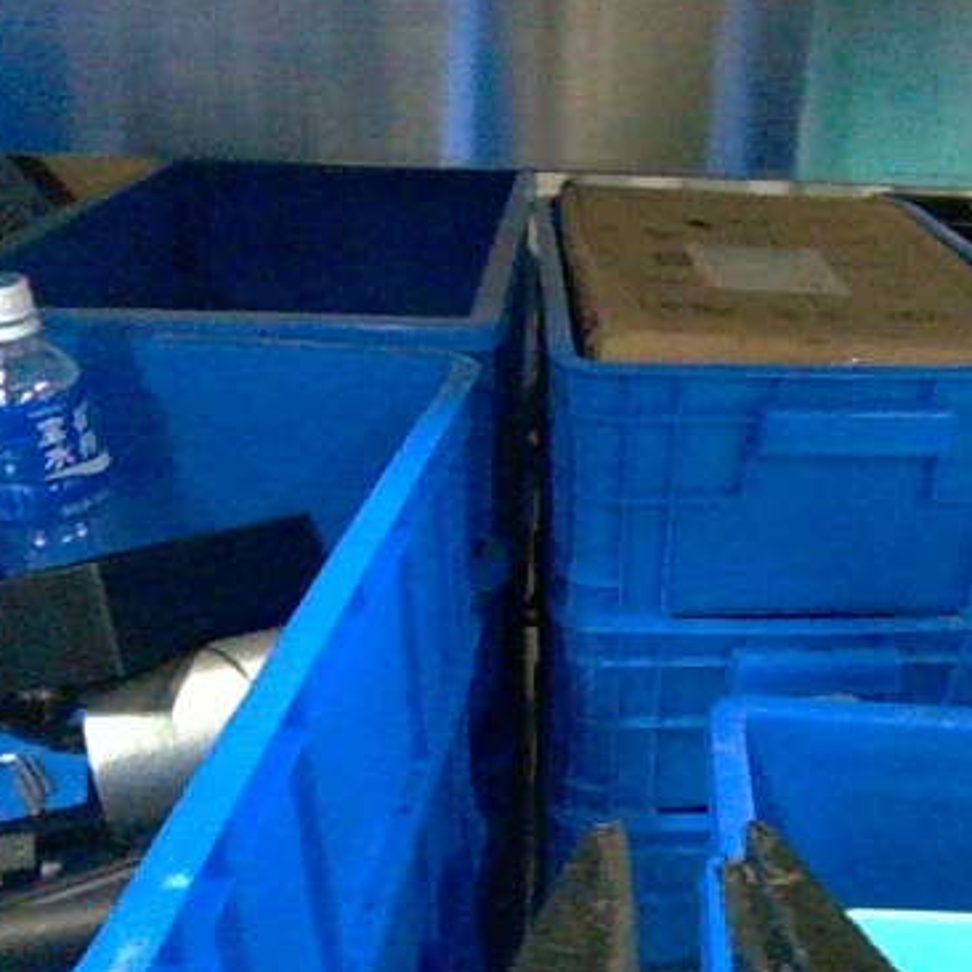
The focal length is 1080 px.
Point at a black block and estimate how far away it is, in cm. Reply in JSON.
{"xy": [128, 606], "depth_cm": 44.9}
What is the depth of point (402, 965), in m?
0.516
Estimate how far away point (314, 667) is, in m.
0.335
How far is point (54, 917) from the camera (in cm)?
37.8
